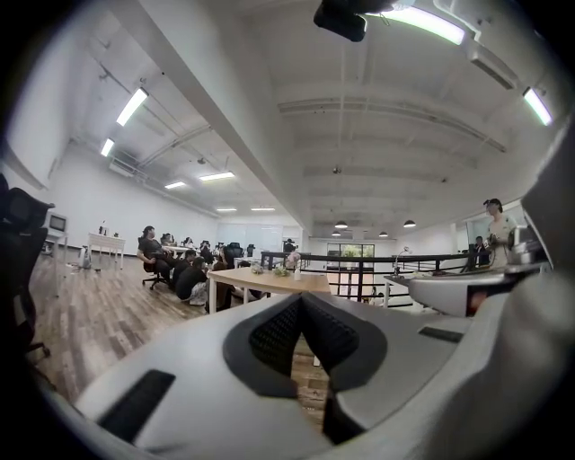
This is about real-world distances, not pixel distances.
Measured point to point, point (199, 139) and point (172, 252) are 10.6 ft apart.
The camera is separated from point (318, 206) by 21.9 ft.
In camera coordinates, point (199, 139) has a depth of 8.6 ft.
